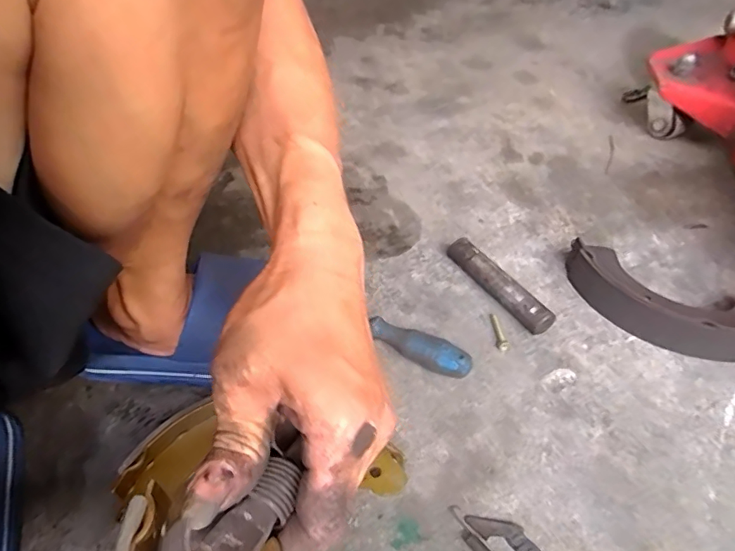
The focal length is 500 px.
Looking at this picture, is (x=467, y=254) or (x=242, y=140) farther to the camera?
(x=467, y=254)

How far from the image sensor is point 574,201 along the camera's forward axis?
600 millimetres

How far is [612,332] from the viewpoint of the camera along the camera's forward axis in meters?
0.47

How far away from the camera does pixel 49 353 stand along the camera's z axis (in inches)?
9.18

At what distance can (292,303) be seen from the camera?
20.5 centimetres

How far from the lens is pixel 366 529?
35.6cm

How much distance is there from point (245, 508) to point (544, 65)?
2.704ft

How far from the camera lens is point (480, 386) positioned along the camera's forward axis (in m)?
0.43

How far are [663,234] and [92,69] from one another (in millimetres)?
568

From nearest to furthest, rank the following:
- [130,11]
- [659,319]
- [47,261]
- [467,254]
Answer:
1. [130,11]
2. [47,261]
3. [659,319]
4. [467,254]

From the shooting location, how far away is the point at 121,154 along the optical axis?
0.20 meters

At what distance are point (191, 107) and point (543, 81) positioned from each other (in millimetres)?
703

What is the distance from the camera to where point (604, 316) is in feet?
1.58

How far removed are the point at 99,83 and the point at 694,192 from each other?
0.64 meters

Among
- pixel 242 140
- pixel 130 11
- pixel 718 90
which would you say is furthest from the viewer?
pixel 718 90

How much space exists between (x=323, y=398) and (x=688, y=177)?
0.62 metres

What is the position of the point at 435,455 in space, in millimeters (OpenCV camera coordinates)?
(53, 144, 393)

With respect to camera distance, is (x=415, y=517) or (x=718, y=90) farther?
(x=718, y=90)

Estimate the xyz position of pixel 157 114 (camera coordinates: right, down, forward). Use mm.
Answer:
(-83, -63, 192)

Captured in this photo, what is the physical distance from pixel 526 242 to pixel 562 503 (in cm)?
28.0

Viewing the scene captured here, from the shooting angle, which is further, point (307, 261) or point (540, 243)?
point (540, 243)

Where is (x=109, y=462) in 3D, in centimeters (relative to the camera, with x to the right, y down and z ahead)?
(-21.3, 15.4, 38.8)

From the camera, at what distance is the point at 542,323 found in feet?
1.51
